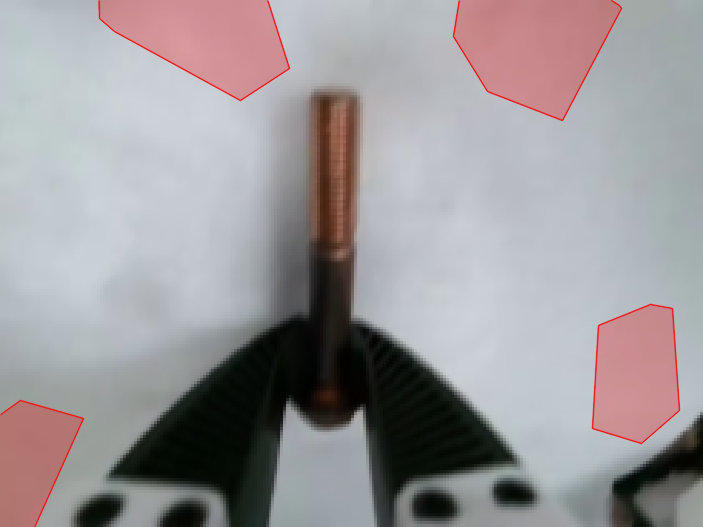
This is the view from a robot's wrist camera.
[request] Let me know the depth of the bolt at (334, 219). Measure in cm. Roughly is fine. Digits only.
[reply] 10
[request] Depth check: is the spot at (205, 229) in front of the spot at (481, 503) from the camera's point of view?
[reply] No
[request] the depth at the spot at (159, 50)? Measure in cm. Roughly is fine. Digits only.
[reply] 9
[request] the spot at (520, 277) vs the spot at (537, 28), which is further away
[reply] spot at (520, 277)
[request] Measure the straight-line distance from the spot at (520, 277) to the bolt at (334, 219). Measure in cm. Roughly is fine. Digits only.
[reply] 7
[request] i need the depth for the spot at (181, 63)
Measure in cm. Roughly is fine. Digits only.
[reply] 9
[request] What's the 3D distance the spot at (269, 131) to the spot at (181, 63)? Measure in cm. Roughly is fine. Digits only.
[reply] 2
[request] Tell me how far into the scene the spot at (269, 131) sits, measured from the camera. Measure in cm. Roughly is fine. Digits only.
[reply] 11
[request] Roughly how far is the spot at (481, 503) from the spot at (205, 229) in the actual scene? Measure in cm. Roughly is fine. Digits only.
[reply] 8
